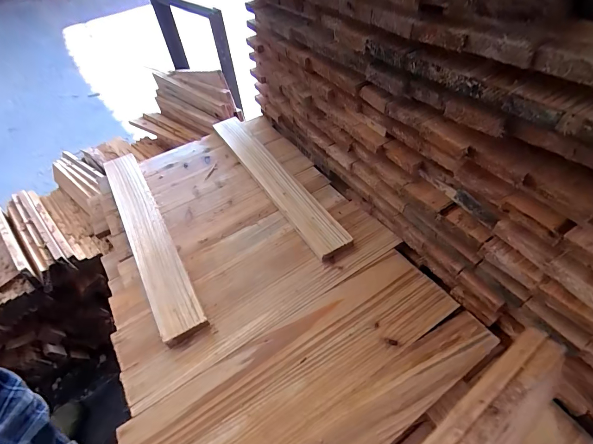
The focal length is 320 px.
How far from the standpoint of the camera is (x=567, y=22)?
294 millimetres

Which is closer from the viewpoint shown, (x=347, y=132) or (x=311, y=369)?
(x=311, y=369)

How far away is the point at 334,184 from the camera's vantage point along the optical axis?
0.713m

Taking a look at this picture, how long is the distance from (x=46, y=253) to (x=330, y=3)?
981 mm

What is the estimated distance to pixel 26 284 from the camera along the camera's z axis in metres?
0.874

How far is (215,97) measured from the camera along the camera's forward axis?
103.3 cm

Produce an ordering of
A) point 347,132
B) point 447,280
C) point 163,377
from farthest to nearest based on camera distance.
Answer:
1. point 347,132
2. point 447,280
3. point 163,377

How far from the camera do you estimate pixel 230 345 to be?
500mm

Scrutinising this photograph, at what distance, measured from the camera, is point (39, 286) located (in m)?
0.879

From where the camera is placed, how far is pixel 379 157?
1.796 feet

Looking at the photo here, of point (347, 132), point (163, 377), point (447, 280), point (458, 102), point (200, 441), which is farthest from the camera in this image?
point (347, 132)

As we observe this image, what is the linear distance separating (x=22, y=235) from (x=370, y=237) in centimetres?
107.1

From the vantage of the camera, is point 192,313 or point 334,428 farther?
point 192,313

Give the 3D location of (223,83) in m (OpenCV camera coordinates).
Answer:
(-0.236, -0.445, 1.018)

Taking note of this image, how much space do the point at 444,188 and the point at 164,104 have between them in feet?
4.013

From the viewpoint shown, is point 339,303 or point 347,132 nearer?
point 339,303

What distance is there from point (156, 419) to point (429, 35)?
61.1 cm

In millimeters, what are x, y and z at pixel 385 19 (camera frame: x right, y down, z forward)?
(118, -271, 423)

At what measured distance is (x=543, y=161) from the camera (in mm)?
361

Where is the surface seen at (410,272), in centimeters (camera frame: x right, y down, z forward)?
(19.9, 8.8, 55.6)

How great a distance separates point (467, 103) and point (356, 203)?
320mm

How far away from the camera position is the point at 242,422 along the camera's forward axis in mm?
431

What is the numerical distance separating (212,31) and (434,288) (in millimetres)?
971
